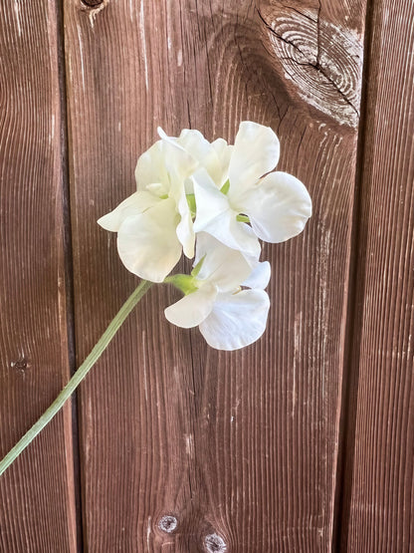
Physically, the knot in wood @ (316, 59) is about fifty-seven millimetres in length.
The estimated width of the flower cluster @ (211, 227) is seventy-one millimetres.
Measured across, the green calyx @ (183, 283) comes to six millimetres.
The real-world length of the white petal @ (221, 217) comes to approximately thirty-five millimetres.
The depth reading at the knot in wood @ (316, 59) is two hundred seventy-five millimetres.
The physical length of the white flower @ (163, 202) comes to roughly fifty-four millimetres.
